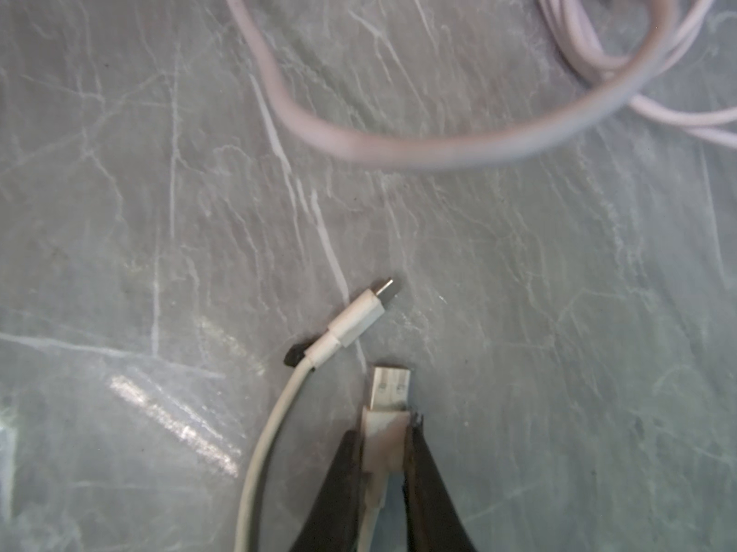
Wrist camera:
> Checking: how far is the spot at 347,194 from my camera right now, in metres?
Estimated at 0.104m.
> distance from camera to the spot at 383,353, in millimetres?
Roughly 103mm from the viewpoint.
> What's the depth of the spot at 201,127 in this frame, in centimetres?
About 10.0cm.
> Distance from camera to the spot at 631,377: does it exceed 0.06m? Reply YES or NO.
YES.
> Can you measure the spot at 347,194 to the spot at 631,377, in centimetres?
About 12.3cm, straight-line.
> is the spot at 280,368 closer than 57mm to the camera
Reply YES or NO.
NO.
